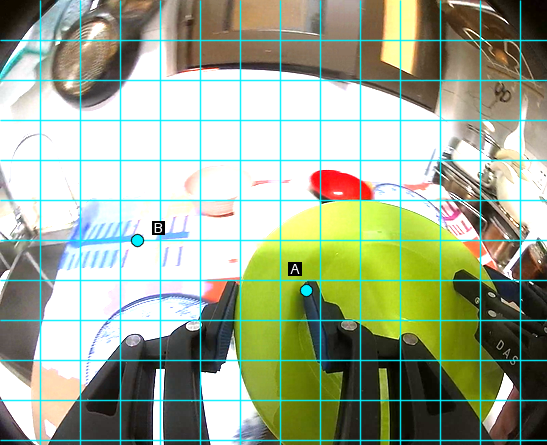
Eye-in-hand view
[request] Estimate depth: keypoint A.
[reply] Around 110 mm.
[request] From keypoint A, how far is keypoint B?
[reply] Around 313 mm.
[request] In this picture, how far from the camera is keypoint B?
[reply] Around 303 mm.
